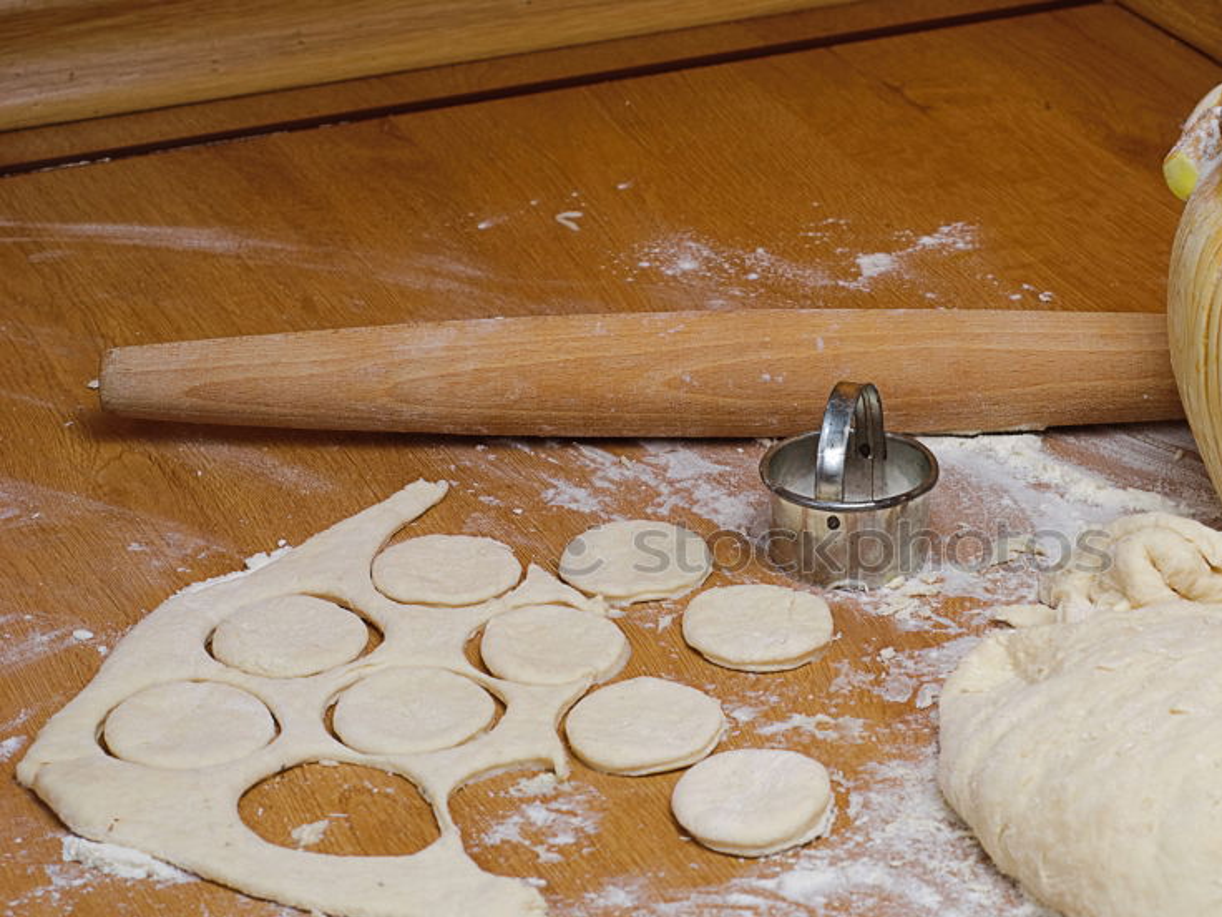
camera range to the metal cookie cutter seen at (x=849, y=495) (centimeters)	98.9
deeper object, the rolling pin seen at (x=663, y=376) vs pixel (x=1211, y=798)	rolling pin seen at (x=663, y=376)
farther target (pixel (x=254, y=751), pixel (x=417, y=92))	pixel (x=417, y=92)
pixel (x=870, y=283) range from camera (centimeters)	115.4
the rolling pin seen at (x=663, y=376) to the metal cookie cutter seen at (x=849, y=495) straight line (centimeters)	8.8
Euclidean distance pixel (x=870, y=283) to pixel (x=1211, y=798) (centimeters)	40.3
